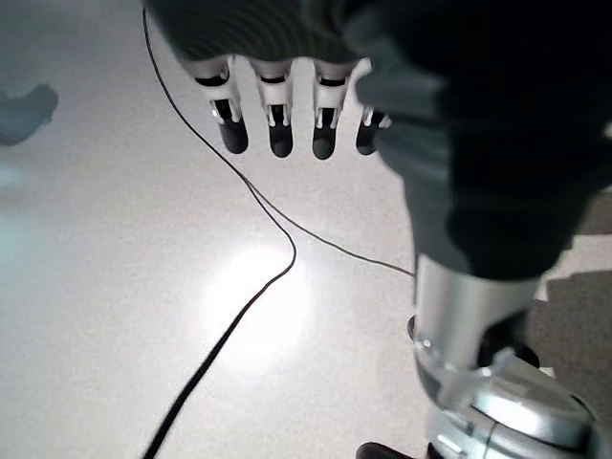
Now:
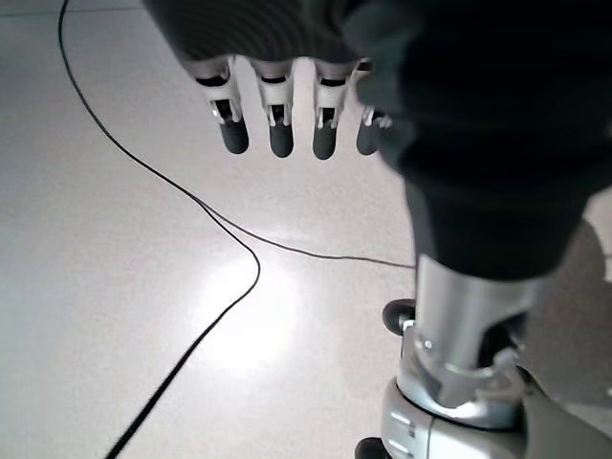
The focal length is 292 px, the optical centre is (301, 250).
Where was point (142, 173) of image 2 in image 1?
[199, 146]
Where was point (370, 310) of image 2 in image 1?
[396, 318]
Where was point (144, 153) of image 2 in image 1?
[205, 128]
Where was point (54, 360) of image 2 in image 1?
[88, 304]
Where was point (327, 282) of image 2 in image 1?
[357, 281]
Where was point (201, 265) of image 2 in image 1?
[238, 242]
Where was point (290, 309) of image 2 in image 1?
[315, 300]
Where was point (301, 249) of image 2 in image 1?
[336, 244]
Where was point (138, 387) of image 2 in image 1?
[159, 345]
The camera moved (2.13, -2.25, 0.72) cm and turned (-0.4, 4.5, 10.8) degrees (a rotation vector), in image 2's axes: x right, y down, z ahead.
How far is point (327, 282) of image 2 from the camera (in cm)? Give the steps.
In image 1: (357, 281)
Lens distortion: small
Corrected for the turn = (357, 281) rotated by (0.4, -4.5, -10.8) degrees = (338, 270)
Disparity in y = 270 - 282 = -12 px
Pixels from centre = 270 - 250 = 20 px
Depth = (focal length × move down - pixels from centre × move ahead) / disparity = (292 × (-2.25) - 20 × 0.72) / (-12) = (-657 - 14.4) / (-12) = -671.4 / (-12) = 55.9 cm
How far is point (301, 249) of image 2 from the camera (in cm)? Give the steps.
In image 1: (336, 244)
Lens distortion: small
Corrected for the turn = (336, 244) rotated by (0.4, -4.5, -10.8) degrees = (311, 238)
Disparity in y = 238 - 249 = -11 px
Pixels from centre = 238 - 250 = -12 px
Depth = (focal length × move down - pixels from centre × move ahead) / disparity = (292 × (-2.25) - (-12) × 0.72) / (-11) = (-657 - (-8.64)) / (-11) = -648.36 / (-11) = 58.9 cm
